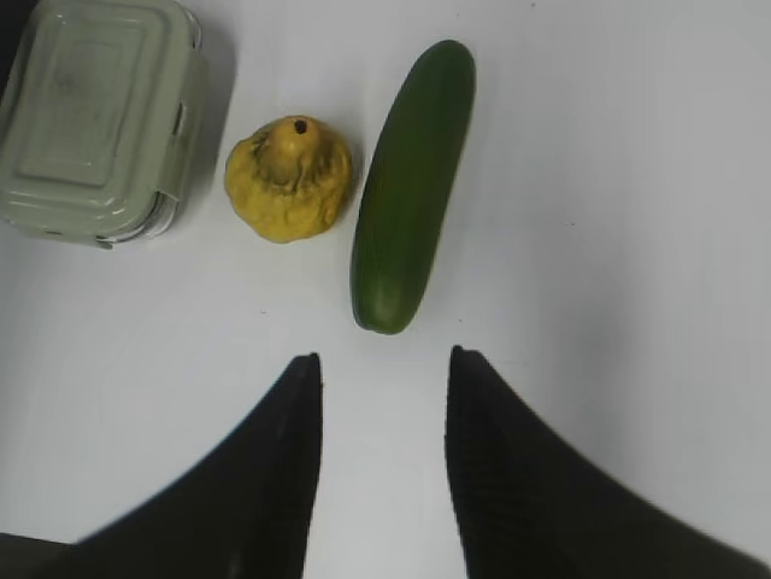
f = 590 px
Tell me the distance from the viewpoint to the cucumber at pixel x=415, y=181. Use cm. About 31.6 cm
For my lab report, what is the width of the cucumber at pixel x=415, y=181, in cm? About 4.7 cm
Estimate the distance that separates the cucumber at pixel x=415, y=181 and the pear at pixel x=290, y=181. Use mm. About 67 mm
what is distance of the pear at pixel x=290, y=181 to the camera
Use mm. About 295 mm
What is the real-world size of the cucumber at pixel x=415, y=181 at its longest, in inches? About 6.8 in
